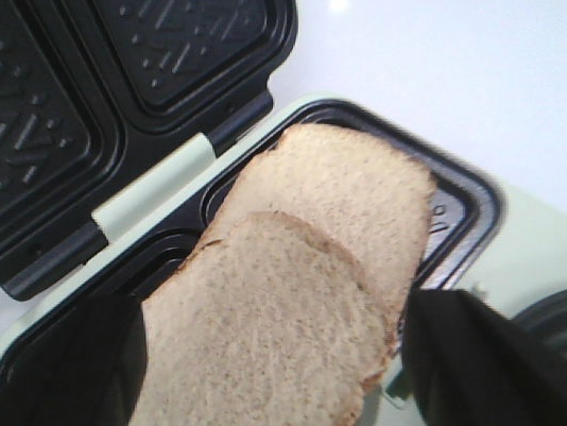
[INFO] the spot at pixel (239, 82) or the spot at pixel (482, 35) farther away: spot at pixel (482, 35)
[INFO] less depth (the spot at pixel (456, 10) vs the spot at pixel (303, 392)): spot at pixel (303, 392)
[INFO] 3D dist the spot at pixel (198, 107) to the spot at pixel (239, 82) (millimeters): 31
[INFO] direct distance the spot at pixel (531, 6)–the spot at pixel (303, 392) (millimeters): 409
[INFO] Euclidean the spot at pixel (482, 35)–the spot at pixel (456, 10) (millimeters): 40
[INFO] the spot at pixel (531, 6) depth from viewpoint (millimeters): 455
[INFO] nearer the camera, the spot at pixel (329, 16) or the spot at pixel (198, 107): spot at pixel (198, 107)
